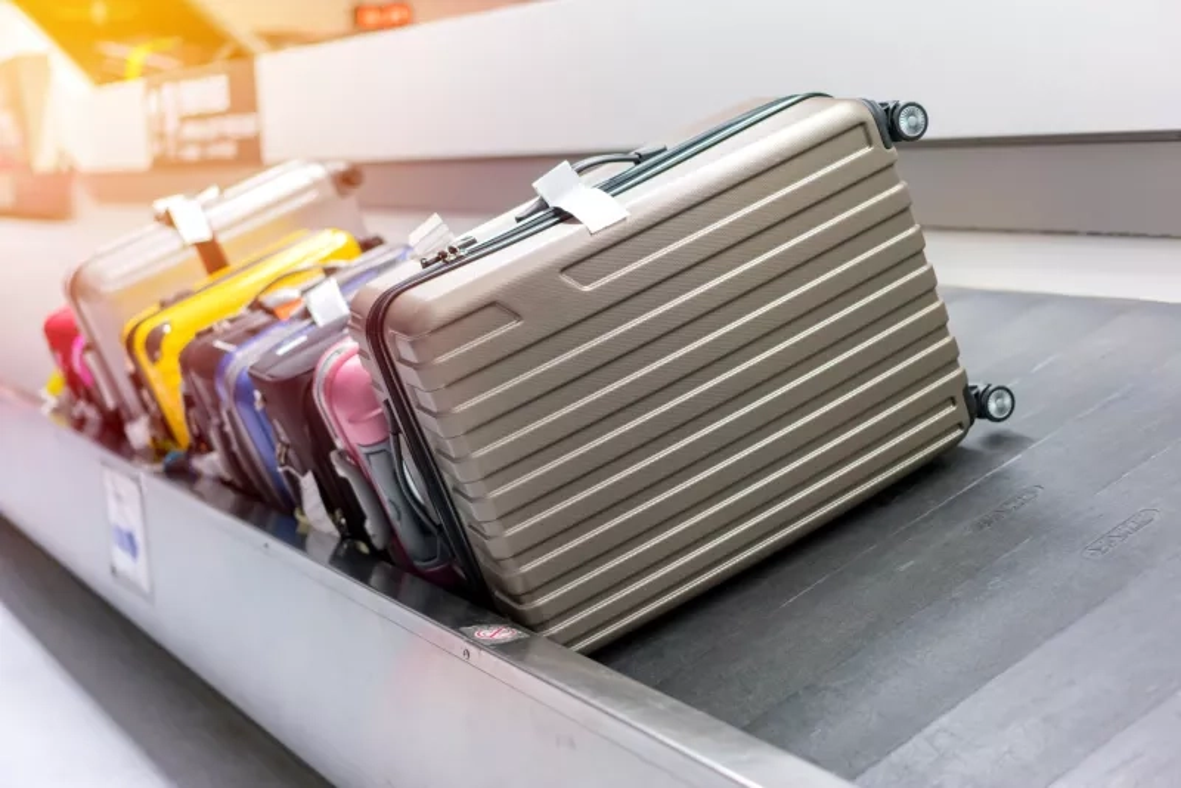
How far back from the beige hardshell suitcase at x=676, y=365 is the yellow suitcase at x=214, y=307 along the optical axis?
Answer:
0.82 metres
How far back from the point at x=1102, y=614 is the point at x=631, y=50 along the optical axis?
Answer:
1.45 metres
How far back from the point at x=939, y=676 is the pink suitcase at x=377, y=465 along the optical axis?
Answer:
0.34 metres
